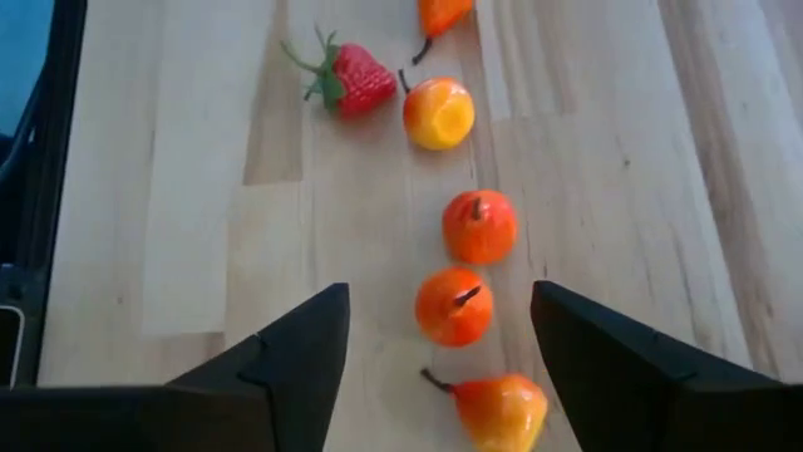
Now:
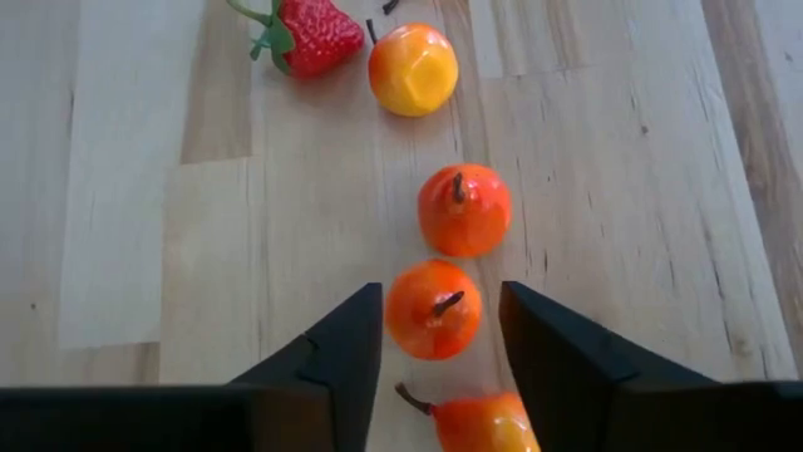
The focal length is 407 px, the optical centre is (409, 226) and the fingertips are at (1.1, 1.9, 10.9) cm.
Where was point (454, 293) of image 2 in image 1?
[471, 293]
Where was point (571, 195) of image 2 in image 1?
[567, 216]
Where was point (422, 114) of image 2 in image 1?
[445, 148]
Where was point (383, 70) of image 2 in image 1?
[415, 114]
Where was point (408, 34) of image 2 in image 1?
[435, 86]
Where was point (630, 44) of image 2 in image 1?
[615, 93]
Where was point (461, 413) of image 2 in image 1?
[475, 391]
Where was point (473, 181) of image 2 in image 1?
[487, 203]
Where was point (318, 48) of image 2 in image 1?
[362, 95]
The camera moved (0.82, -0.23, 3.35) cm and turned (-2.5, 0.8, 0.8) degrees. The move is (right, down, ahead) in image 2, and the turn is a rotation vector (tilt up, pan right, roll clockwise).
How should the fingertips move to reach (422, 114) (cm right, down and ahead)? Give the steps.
Match in image 1: (445, 148)
Lens distortion: small
Without the rotation = (445, 148) rotated by (2.5, -0.8, -0.8) degrees = (438, 129)
Disparity in x = 438 - 422 = 16 px
Pixels from centre = 438 - 409 = 29 px
Depth = (focal length · move right - pixels from centre · move ahead) / disparity = (407 · 0.82 - 29 · 3.35) / 16 = (333.74 - 97.15) / 16 = 236.59 / 16 = 14.8 cm
Right of the camera = (x - centre x) · depth / focal length = (422 - 409) · 14.8 / 407 = 0.5 cm
Down from the camera = (y - centre y) · depth / focal length = (114 - 226) · 14.8 / 407 = -4.1 cm
Offset = (right, down, depth) - fingertips = (0.5, -4.1, 14.8) - (1.1, 1.9, 10.9) = (-0.6, -6.0, 3.9) cm
Is that point where the fingertips would close? no
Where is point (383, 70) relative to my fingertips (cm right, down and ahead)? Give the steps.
Match in image 1: (415, 114)
Lens distortion: small
Without the rotation = (415, 114) rotated by (2.5, -0.8, -0.8) degrees = (408, 95)
Disparity in x = 408 - 383 = 25 px
Pixels from centre = 408 - 409 = -1 px
Depth = (focal length · move right - pixels from centre · move ahead) / disparity = (407 · 0.82 - (-1) · 3.35) / 25 = (333.74 - (-3.35)) / 25 = 337.09 / 25 = 13.5 cm
Right of the camera = (x - centre x) · depth / focal length = (383 - 409) · 13.5 / 407 = -0.9 cm
Down from the camera = (y - centre y) · depth / focal length = (70 - 226) · 13.5 / 407 = -5.2 cm
Offset = (right, down, depth) - fingertips = (-0.9, -5.2, 13.5) - (1.1, 1.9, 10.9) = (-2.0, -7.1, 2.6) cm
Is that point where the fingertips would close? no
